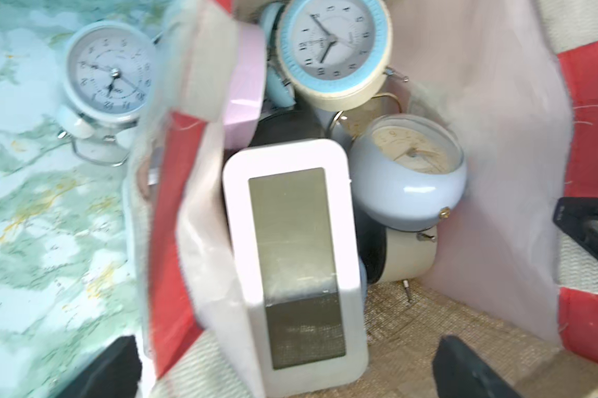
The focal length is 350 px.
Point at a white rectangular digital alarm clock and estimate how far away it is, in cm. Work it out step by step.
Position in the image: (286, 183)
Endpoints: (280, 144), (316, 389)
Apparent span = √((316 - 280)² + (389 - 144)²) = 248 px
Real span ≈ 14.4 cm
Depth = focal length × real span / apparent span = 350 × 14.4 / 248 = 20.3 cm
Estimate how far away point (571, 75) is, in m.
0.201
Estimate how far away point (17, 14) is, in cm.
29.7
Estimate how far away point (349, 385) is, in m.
0.222
